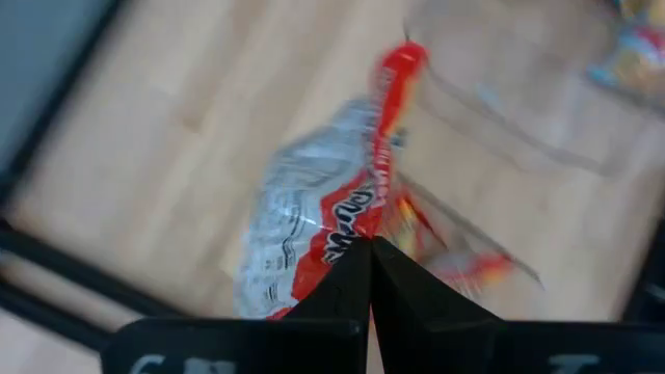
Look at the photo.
In this photo, of the surface at (595, 113) and the surface at (54, 240), the one closer to the camera is the surface at (54, 240).
In this photo, of the surface at (97, 347) and the surface at (560, 116), the one closer to the camera is the surface at (97, 347).
The surface at (97, 347) and the surface at (54, 240) sit about 0.13 metres from each other.
The surface at (219, 187) sits 0.40 metres from the camera.
